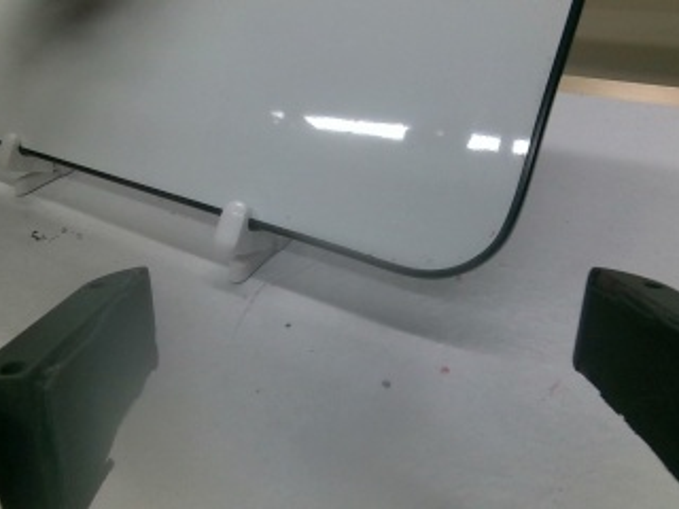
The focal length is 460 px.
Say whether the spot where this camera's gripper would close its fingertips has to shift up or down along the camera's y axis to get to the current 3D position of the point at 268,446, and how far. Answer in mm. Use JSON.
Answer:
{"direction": "down", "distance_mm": 53}

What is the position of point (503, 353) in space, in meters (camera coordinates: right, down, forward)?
(0.060, 0.036, 0.171)

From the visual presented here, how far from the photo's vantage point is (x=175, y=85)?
213 millimetres

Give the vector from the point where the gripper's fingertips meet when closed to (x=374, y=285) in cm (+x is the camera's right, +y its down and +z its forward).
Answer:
(1.1, 0.5, 8.7)

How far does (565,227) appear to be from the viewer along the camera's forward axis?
0.23 meters

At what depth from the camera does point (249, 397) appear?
0.16m

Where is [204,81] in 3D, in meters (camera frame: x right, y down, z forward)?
(-0.061, -0.078, 0.206)

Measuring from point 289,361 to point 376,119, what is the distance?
9.6 centimetres

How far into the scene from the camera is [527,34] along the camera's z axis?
0.16m

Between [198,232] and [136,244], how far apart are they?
0.03 metres

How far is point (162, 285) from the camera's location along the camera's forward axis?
204 millimetres

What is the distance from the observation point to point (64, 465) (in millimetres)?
59

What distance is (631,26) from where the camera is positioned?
4.032 ft

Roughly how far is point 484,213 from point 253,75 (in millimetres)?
113

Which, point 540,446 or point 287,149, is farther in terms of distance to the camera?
point 287,149

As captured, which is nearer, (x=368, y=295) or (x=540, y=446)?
(x=540, y=446)

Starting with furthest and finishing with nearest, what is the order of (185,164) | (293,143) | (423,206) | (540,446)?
(185,164) → (293,143) → (423,206) → (540,446)

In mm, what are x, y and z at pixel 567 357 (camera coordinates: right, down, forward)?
(82, 37, 168)

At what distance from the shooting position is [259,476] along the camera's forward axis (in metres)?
0.14

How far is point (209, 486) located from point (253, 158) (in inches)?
4.91

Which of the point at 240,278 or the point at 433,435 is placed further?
the point at 240,278

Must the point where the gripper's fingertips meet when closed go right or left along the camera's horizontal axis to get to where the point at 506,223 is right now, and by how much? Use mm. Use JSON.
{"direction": "right", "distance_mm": 51}

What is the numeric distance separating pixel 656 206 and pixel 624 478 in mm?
156

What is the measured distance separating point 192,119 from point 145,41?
0.177ft

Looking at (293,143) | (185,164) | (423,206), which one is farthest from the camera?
(185,164)

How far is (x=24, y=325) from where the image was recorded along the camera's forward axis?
0.19m

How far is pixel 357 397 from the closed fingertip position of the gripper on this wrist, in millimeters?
61
